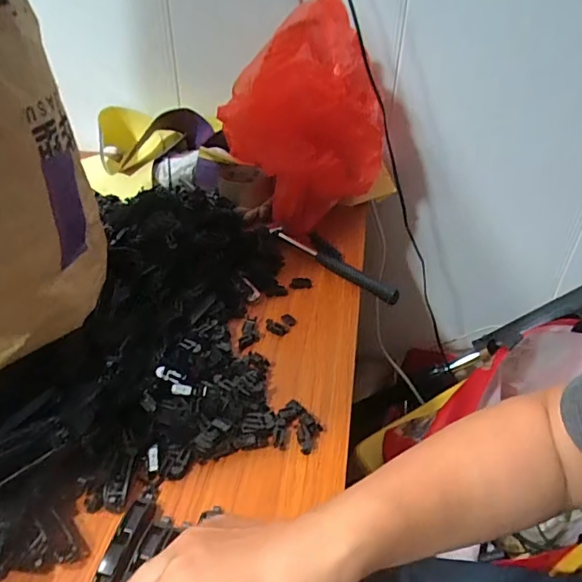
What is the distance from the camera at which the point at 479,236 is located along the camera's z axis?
3.494ft

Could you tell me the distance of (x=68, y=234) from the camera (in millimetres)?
418

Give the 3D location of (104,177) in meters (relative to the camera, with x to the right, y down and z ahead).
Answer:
(-0.344, -0.210, 0.886)

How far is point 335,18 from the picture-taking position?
2.123 ft

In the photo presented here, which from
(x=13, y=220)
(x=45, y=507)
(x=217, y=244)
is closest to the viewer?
(x=13, y=220)

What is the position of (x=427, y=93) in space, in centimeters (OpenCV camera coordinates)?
(21.6, -31.2, 74.5)

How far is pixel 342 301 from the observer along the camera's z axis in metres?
0.65

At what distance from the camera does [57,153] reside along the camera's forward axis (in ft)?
1.27

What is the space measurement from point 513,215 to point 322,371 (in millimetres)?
717

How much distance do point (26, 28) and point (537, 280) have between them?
114.3 cm

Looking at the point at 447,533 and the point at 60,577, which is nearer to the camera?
the point at 447,533

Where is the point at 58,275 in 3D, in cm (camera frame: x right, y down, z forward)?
(-19.3, -1.3, 40.2)

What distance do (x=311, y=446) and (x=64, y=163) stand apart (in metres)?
0.33

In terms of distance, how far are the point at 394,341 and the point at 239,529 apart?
894mm

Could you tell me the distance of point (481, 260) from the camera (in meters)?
1.11

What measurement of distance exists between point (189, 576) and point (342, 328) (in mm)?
408

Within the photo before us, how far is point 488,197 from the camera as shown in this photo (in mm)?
989

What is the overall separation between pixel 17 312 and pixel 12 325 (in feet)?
0.04

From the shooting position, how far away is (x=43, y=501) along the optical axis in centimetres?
39.1

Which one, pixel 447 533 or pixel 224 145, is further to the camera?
pixel 224 145

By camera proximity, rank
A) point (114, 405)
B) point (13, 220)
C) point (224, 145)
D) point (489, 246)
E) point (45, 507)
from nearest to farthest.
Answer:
point (13, 220) → point (45, 507) → point (114, 405) → point (224, 145) → point (489, 246)

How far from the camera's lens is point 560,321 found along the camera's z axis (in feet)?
1.99

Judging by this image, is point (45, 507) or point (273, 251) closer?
point (45, 507)
